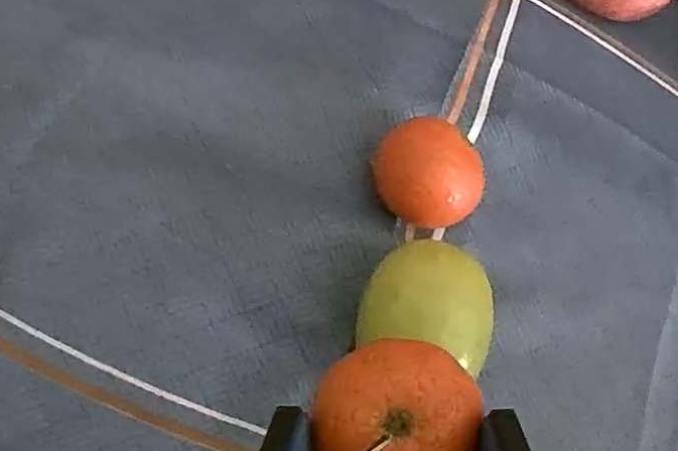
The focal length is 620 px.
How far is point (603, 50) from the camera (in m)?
0.275
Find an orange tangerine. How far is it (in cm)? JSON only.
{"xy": [397, 426], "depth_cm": 11.9}
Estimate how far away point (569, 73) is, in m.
0.260
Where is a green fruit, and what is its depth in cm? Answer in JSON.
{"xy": [427, 303], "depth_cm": 16.6}
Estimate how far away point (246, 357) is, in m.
0.176
